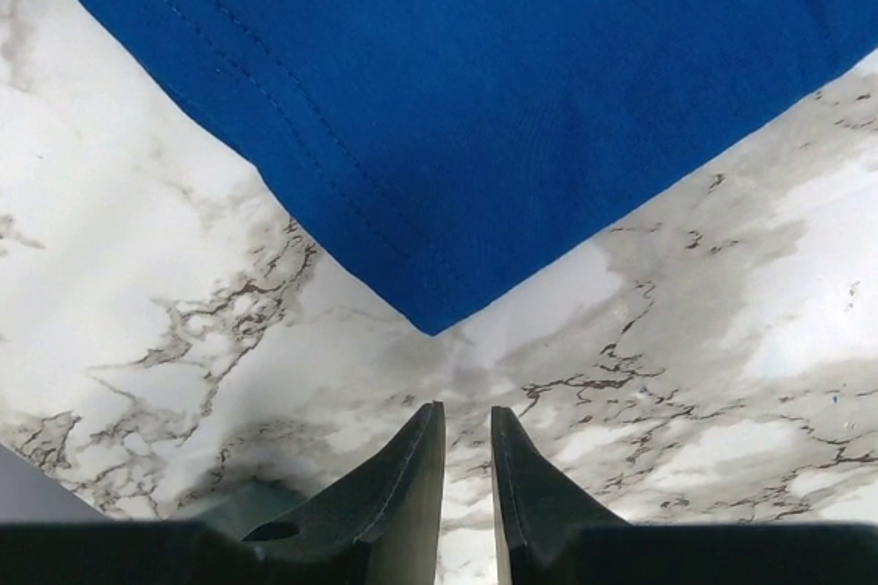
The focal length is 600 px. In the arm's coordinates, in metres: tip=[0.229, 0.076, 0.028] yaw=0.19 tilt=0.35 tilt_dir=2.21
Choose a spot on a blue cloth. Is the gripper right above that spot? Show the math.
Blue cloth: pixel (449, 126)
Going straight down, the gripper lands at: (475, 380)
Gap right in the picture: about -0.003 m
Gap up in the picture: about 0.069 m
Picture right, in the arm's axes = (cos(yaw), sin(yaw)) = (cos(0.19), sin(0.19)) = (0.982, 0.189)
Picture up, in the arm's axes = (-sin(yaw), cos(yaw)) = (-0.189, 0.982)
Move = gap right * picture right + gap up * picture up = -0.003 * (0.982, 0.189) + 0.069 * (-0.189, 0.982) = (-0.016, 0.067) m
New position = tip + move = (0.229, 0.076) + (-0.016, 0.067) = (0.213, 0.143) m
Length of the move = sqrt((-0.016)^2 + 0.067^2) = 0.069 m
Lined up (within 0.02 m)? 0.069 >= 0.02, so no
